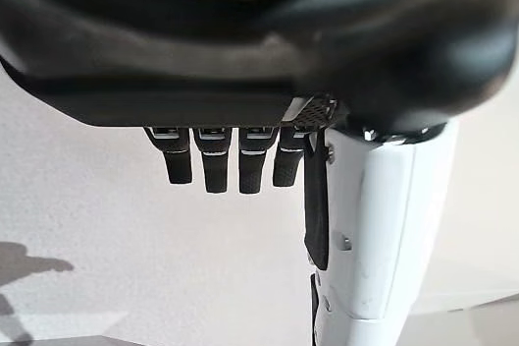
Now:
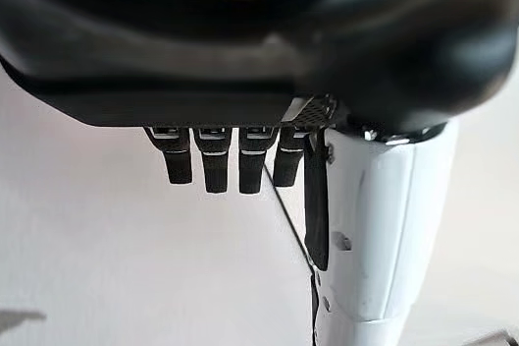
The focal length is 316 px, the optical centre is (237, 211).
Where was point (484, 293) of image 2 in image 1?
[513, 253]
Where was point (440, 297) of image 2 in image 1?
[465, 255]
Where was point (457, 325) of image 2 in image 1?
[479, 284]
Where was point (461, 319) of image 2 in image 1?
[484, 278]
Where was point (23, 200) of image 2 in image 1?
[44, 122]
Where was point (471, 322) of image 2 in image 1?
[494, 282]
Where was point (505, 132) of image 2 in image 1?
out of view
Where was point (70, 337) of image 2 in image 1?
[98, 269]
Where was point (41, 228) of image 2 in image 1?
[65, 155]
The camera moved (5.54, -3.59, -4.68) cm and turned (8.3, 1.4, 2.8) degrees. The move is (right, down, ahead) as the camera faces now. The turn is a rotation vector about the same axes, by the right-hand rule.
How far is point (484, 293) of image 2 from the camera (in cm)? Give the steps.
Same point in image 1: (513, 253)
Lens distortion: small
With the camera's turn undone = (513, 253) rotated by (-8.3, -1.4, -2.8) degrees = (510, 286)
Disparity in x = 510 - 484 = 26 px
Pixels from centre = 510 - 237 = 273 px
Depth = (focal length × move right - pixels from centre × move ahead) / disparity = (316 × 5.54 - 273 × (-4.68)) / 26 = (1750.64 - (-1277.64)) / 26 = 3028.28 / 26 = 116.5 cm
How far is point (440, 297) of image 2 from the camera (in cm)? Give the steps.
Same point in image 1: (465, 255)
Lens distortion: small
With the camera's turn undone = (465, 255) rotated by (-8.3, -1.4, -2.8) degrees = (463, 290)
Disparity in x = 463 - 440 = 23 px
Pixels from centre = 463 - 237 = 226 px
Depth = (focal length × move right - pixels from centre × move ahead) / disparity = (316 × 5.54 - 226 × (-4.68)) / 23 = (1750.64 - (-1057.68)) / 23 = 2808.32 / 23 = 122.1 cm
